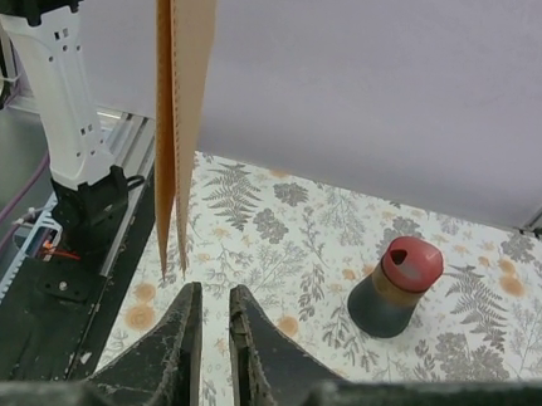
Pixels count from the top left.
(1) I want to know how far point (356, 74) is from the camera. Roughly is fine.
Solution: From the lens, point (356, 74) is about 82 cm away.
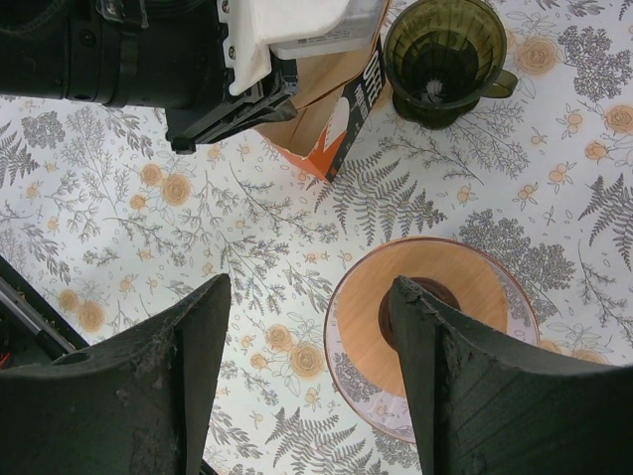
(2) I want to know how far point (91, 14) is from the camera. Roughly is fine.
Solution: From the lens, point (91, 14) is about 15 cm away.
